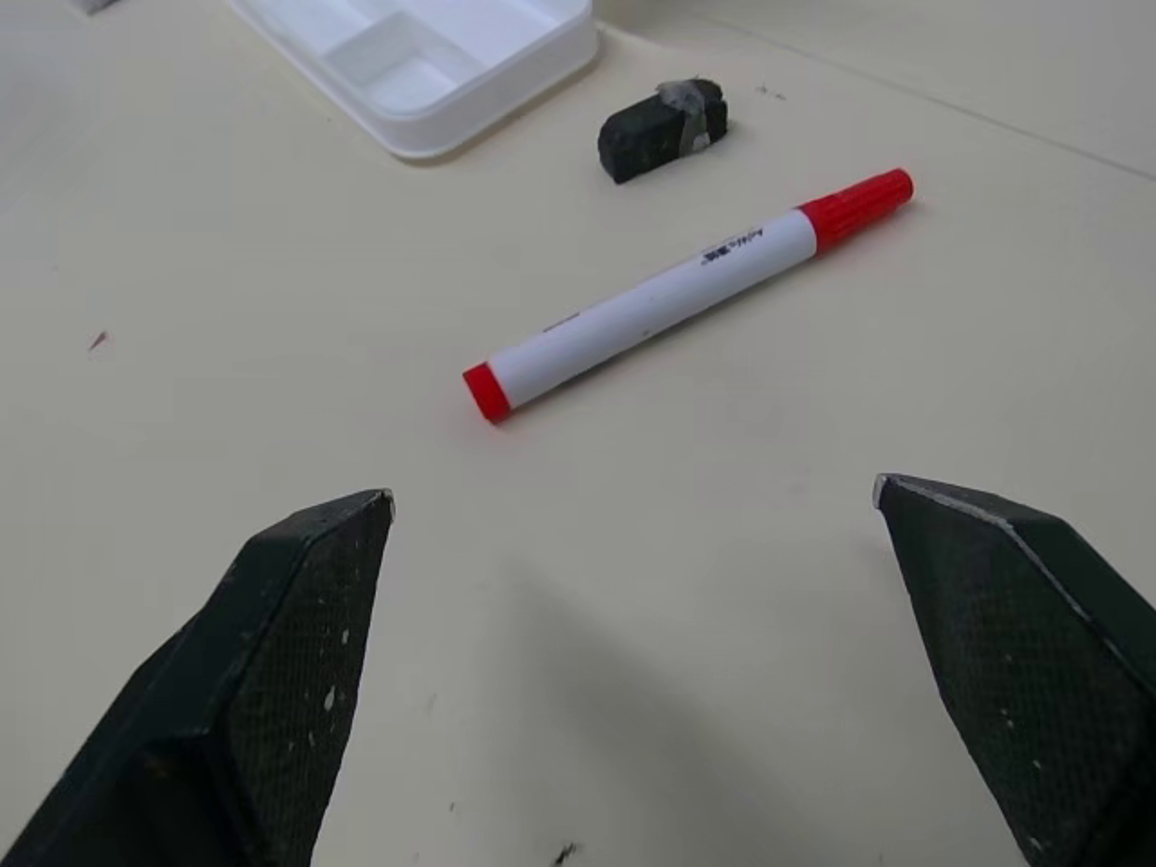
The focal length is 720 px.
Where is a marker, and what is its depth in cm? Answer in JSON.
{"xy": [524, 371], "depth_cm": 17.0}
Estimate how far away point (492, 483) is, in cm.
16.7
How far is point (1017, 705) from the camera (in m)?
0.07
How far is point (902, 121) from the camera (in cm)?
21.0
